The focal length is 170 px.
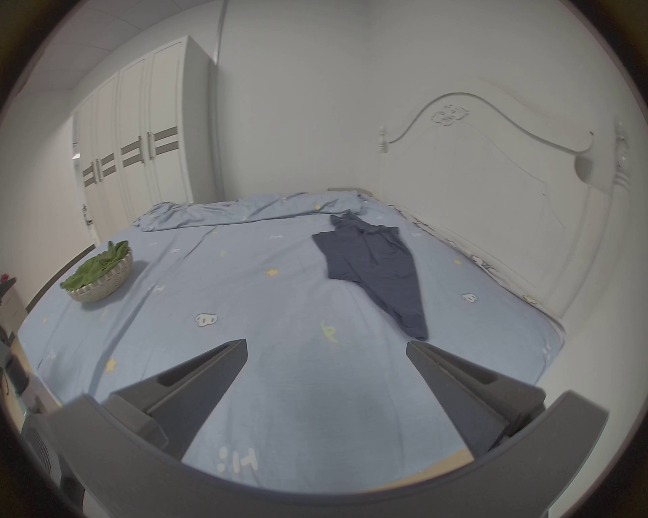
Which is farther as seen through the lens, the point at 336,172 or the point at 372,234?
the point at 336,172

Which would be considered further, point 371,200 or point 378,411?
point 371,200

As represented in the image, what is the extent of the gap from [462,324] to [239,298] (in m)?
0.469

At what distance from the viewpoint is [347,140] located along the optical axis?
155.8 cm

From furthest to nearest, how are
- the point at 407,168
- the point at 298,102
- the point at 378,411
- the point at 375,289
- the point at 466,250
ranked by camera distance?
1. the point at 298,102
2. the point at 407,168
3. the point at 466,250
4. the point at 375,289
5. the point at 378,411

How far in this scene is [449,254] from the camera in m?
0.548

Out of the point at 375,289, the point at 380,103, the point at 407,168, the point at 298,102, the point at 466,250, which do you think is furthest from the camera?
the point at 298,102

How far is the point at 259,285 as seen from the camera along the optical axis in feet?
1.289

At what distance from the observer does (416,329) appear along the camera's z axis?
0.271 metres

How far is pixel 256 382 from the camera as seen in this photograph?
0.201 m

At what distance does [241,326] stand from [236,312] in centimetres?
4.1

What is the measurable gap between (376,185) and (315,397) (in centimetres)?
146.1

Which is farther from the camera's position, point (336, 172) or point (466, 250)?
point (336, 172)

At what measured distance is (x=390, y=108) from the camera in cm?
94.1

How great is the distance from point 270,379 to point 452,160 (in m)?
0.928

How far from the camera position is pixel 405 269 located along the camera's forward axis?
44.8cm

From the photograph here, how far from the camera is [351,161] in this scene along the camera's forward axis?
1.669 meters

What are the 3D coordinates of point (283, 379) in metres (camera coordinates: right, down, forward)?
(-0.056, 0.166, 0.210)

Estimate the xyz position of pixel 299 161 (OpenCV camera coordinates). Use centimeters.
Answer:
(-23.8, -99.3, 161.5)

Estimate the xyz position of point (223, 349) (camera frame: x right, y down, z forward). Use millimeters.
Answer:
(-49, 44, 73)

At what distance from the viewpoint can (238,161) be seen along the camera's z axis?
1.523m

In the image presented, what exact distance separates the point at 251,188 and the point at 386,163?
4.411 feet

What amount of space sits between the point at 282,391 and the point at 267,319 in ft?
0.452
